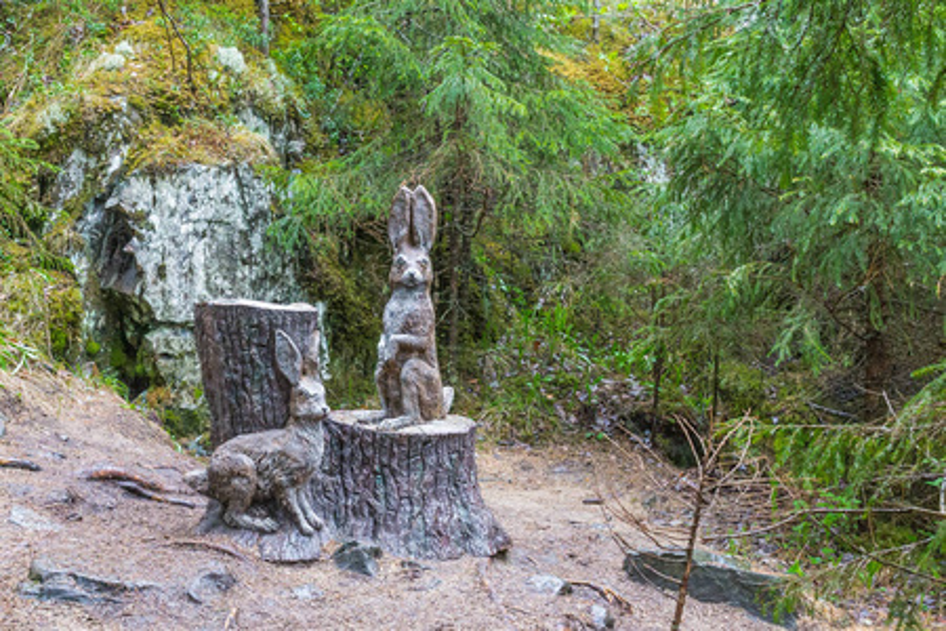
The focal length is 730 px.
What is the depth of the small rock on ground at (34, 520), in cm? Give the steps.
Edge pixels: (11, 508), (58, 530)
True size ≈ 26.4 cm
Size in the image = √((58 - 11)² + (530 - 508)²) = 52 px
Distance from the camera = focal length × true size / size in the image = 730 × 26.4 / 52 = 370.6 cm
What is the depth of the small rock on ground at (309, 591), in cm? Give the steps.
Edge pixels: (291, 592), (323, 592)
True size ≈ 16.0 cm
Size in the image = 323 - 291 = 32 px
Distance from the camera = focal length × true size / size in the image = 730 × 16.0 / 32 = 365.0 cm
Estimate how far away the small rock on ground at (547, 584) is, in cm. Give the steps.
Edge pixels: (528, 580), (572, 589)
True size ≈ 25.2 cm
Size in the image = √((572 - 528)² + (589 - 580)²) = 45 px
Distance from the camera = focal length × true size / size in the image = 730 × 25.2 / 45 = 408.8 cm
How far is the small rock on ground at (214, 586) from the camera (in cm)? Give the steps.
Edge pixels: (186, 595), (231, 571)
True size ≈ 23.8 cm
Size in the image = √((231 - 186)² + (595 - 571)²) = 51 px
Distance from the camera = focal length × true size / size in the image = 730 × 23.8 / 51 = 340.7 cm
